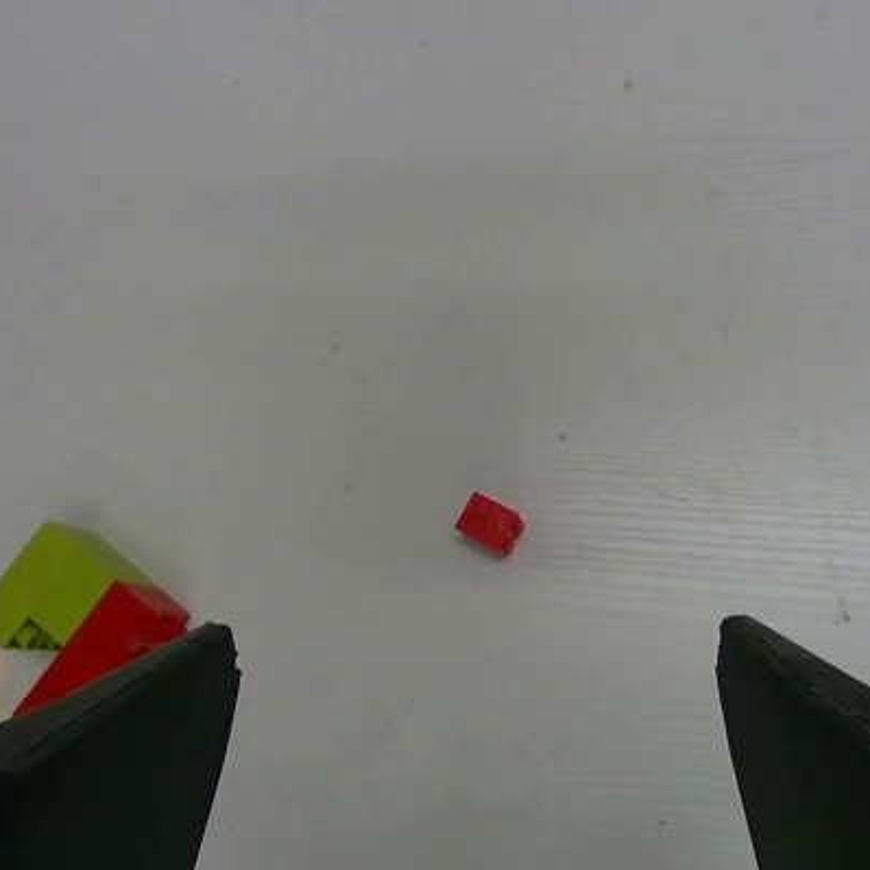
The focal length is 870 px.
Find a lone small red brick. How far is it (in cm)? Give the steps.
Location: (491, 522)
Edge pixels: (463, 511), (517, 540)
Apparent size = sqrt((517 - 463)**2 + (540 - 511)**2) = 61 px
Physical size ~ 2.3 cm
Depth = focal length * physical size / apparent size = 870 * 2.3 / 61 = 32.8 cm
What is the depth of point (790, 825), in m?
0.112
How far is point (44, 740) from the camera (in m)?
0.093
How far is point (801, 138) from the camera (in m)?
0.343
